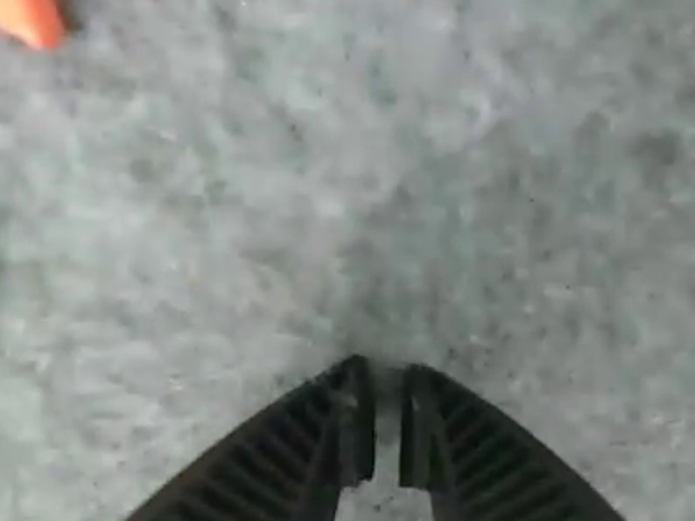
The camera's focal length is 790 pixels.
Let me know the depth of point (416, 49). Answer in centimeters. 10.3 cm
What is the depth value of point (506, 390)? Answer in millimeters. 119 mm
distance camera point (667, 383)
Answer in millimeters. 116 mm
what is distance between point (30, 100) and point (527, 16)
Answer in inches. 2.6 in
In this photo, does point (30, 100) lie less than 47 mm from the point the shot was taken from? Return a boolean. False
